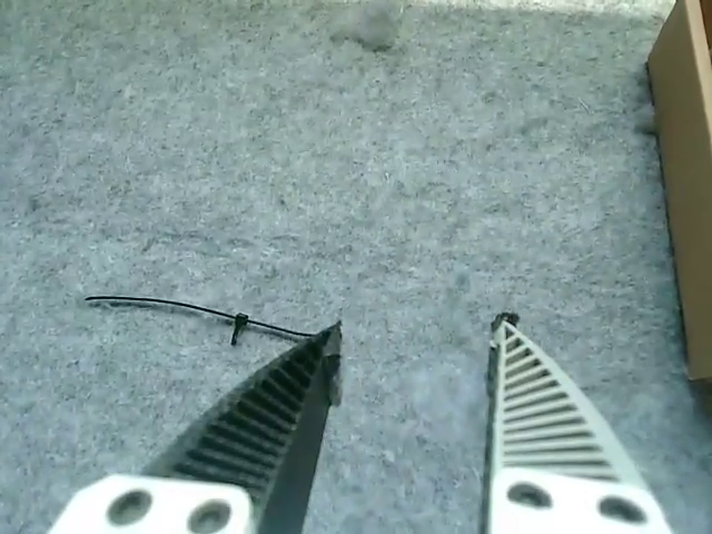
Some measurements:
So how far away from us is the grey carpeted counter seen at (335, 146) in this picture? A rough figure will do.
24 cm

Is pixel (656, 404) nearer the camera than pixel (79, 27), or is it the reverse?
Pixel (656, 404)

what depth is pixel (88, 216) at
A rough figure will do.
25 cm

